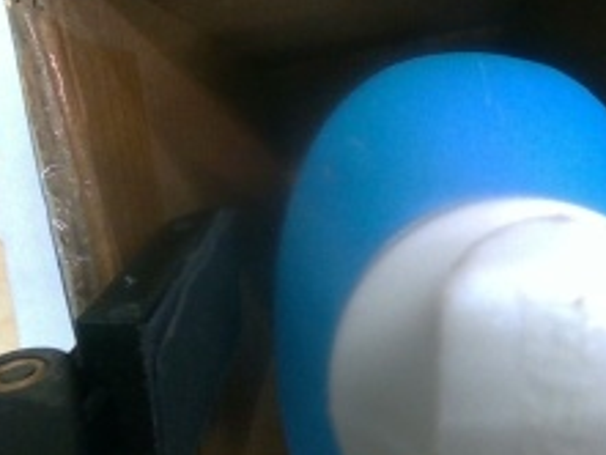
Distance of pixel (185, 185) from the lens (mm)? Use a full sentence.
Answer: The range from the camera to pixel (185, 185) is 106 mm.
depth from camera for pixel (149, 338)
Answer in mm. Use a full sentence.
Answer: From where the picture was taken, pixel (149, 338) is about 67 mm away.
Depth reading at pixel (116, 39) (mm)? Use a full sentence.
Answer: As far as I can tell, pixel (116, 39) is 100 mm from the camera.
How far from pixel (149, 338) is pixel (185, 185) (mm)? Use a full sentence.
Answer: Pixel (185, 185) and pixel (149, 338) sit about 44 mm from each other.
what is distance of pixel (64, 37) to the camera
Answer in mm. Use a full sentence.
Answer: Measured from the camera, pixel (64, 37) is 84 mm away.
What's the camera depth reading for pixel (130, 174) (mm)? Use a full sentence.
Answer: From the viewpoint of this photo, pixel (130, 174) is 86 mm away.
